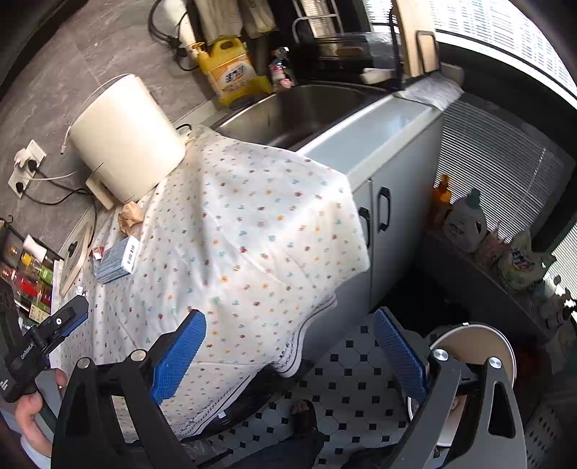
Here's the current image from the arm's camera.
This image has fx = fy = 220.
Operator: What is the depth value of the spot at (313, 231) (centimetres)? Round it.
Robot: 26 cm.
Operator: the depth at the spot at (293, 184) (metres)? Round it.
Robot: 0.26 m.
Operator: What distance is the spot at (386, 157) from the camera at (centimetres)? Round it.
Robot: 29 cm.
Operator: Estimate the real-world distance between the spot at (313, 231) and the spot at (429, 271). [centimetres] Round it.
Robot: 91 cm.
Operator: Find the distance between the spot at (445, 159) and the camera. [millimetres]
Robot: 573 mm.
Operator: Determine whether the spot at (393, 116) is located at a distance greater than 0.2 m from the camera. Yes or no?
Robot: Yes.
